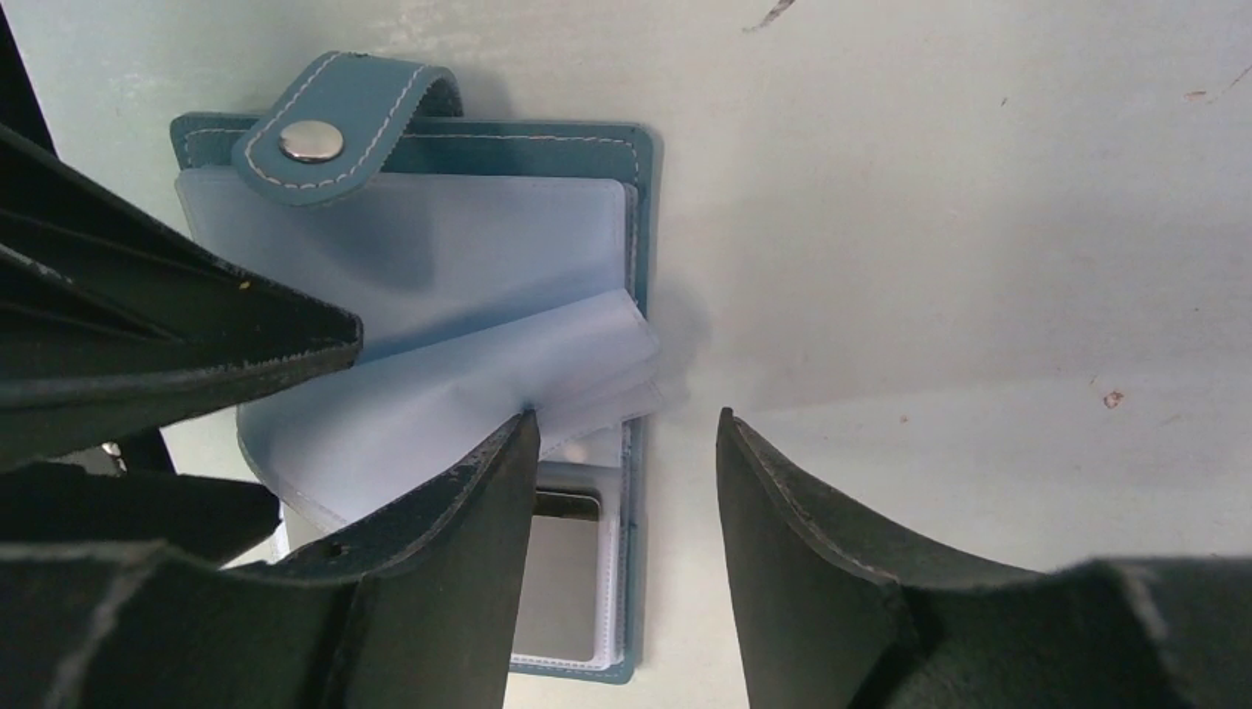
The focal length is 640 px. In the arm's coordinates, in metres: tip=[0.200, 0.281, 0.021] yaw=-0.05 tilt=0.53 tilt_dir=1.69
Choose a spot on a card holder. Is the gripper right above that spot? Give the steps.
Card holder: pixel (580, 163)
Spot straight below the gripper: (627, 414)
Error right in the image ≈ -0.010 m
Error up in the image ≈ 0.059 m
Image right, in the arm's axes = (cos(yaw), sin(yaw)) = (cos(-0.05), sin(-0.05)) = (0.999, -0.050)
Image up, in the arm's axes = (-sin(yaw), cos(yaw)) = (0.050, 0.999)
Move = error right * image right + error up * image up = -0.010 * (0.999, -0.050) + 0.059 * (0.050, 0.999) = (-0.007, 0.059) m
Goal = tip + move = (0.200, 0.281) + (-0.007, 0.059) = (0.193, 0.340) m
Length of the move = sqrt((-0.007)^2 + 0.059^2) = 0.059 m
Lined up (within 0.02 m)? 0.059 >= 0.02, so no
